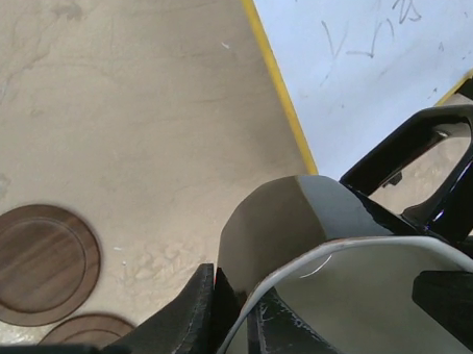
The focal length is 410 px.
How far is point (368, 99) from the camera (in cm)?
33.8
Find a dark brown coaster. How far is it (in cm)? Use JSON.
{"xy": [33, 262], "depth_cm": 30.1}
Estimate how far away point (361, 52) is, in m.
0.318
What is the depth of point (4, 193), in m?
0.307
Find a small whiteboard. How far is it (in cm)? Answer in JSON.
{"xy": [371, 34], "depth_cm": 31.9}
